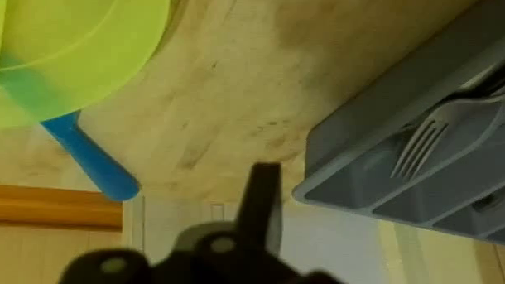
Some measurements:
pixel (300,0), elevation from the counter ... 0.0 centimetres
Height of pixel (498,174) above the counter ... 4.0 centimetres
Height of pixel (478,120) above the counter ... 3.4 centimetres
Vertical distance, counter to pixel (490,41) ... 3.4 centimetres
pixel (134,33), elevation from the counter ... 1.6 centimetres
